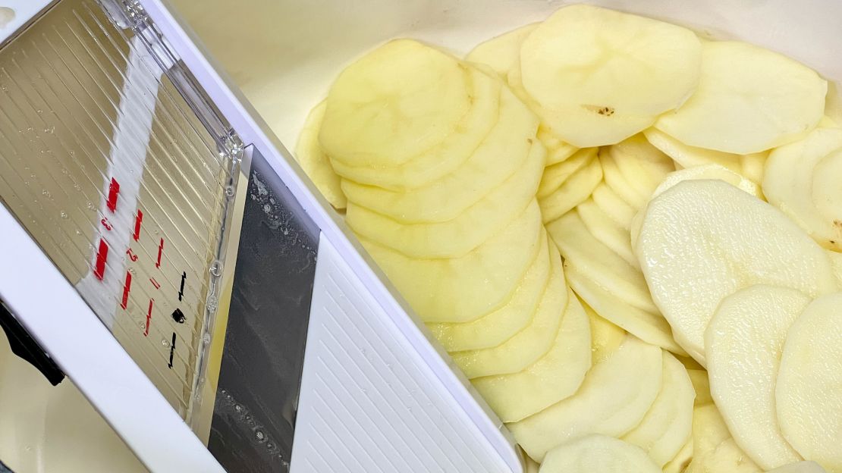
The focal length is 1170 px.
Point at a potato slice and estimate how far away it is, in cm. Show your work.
Position in the image: (721, 254)
Edges: (638, 258), (821, 251)
Span in pixels = sqrt((821 - 638)**2 + (258 - 251)**2) = 183 px
Actual span ~ 7.0 cm
Depth = focal length * actual span / span in pixels = 1170 * 7.0 / 183 = 44.8 cm
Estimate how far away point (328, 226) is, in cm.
39.4
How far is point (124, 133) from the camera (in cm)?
37.6
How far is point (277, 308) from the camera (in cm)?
38.0
